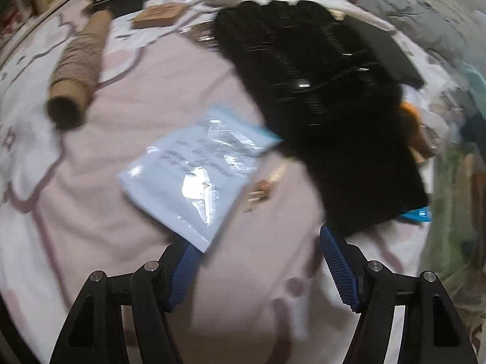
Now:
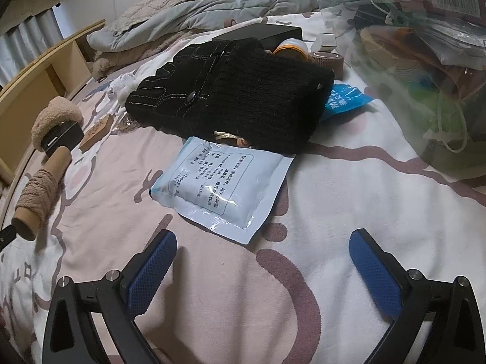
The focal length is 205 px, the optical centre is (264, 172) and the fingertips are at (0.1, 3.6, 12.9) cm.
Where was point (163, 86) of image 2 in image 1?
[271, 31]
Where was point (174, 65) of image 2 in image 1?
[294, 13]
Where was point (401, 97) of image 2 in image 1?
[442, 228]
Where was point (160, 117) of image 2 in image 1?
[250, 67]
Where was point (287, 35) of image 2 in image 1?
[410, 79]
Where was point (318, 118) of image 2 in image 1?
[399, 214]
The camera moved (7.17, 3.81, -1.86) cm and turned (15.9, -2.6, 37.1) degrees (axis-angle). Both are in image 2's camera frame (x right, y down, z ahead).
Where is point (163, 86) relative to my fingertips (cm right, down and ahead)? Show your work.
In image 1: (271, 31)
Lens distortion: too large to triangulate
Depth ~ 21.6 cm
Right of the camera ~ -12.5 cm
Down from the camera ~ -10.7 cm
Offset = (right, down, depth) - fingertips = (-12.5, -10.7, 21.6) - (0.1, 3.6, 12.9) = (-12.6, -14.3, 8.7) cm
Is that point where the fingertips would close? no
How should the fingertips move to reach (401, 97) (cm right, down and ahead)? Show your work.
In image 1: (442, 228)
Lens distortion: too large to triangulate
Depth ~ 14.1 cm
Right of the camera ~ 12.0 cm
Down from the camera ~ -6.6 cm
Offset = (right, down, depth) - fingertips = (12.0, -6.6, 14.1) - (0.1, 3.6, 12.9) = (11.9, -10.2, 1.2) cm
Is that point where the fingertips would close? no
